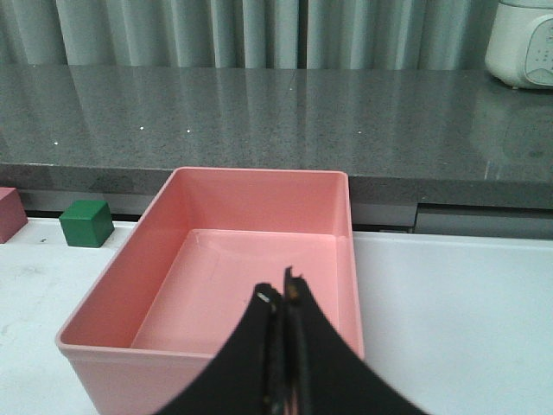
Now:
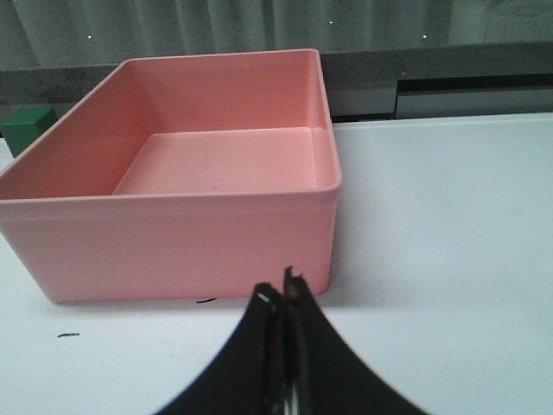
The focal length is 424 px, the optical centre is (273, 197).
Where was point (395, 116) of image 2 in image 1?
[414, 229]
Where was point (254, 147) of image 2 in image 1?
[283, 254]
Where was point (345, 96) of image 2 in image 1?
[368, 208]
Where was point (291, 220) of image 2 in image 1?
hidden
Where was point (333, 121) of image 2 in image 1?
[356, 230]
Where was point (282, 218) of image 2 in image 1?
hidden
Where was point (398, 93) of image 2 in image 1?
[418, 211]
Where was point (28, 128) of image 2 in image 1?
[84, 222]
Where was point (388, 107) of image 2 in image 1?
[408, 221]
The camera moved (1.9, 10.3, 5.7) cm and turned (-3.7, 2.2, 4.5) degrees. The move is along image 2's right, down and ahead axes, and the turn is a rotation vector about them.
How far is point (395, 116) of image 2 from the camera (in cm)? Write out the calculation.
Same point in image 1: (414, 229)
Lens distortion: small
Without the rotation = (414, 229) rotated by (3.7, -2.2, -4.5) degrees = (397, 191)
Shift in y = 191 − 116 = 75 px
Pixels from centre = 191 − 197 = -6 px
Depth = (focal length × move down − pixels from centre × move ahead) ÷ shift = (424 × 10.3 − (-6) × 5.7) ÷ 75 = (4367.2 − (-34.2)) ÷ 75 = 4401.4 ÷ 75 = 58.7 cm
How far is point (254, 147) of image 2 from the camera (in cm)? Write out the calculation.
Same point in image 1: (283, 254)
Lens distortion: small
Without the rotation = (283, 254) rotated by (3.7, -2.2, -4.5) degrees = (270, 226)
Shift in y = 226 − 147 = 79 px
Pixels from centre = 226 − 197 = 29 px
Depth = (focal length × move down − pixels from centre × move ahead) ÷ shift = (424 × 10.3 − 29 × 5.7) ÷ 79 = (4367.2 − 165.3) ÷ 79 = 4201.9 ÷ 79 = 53.2 cm
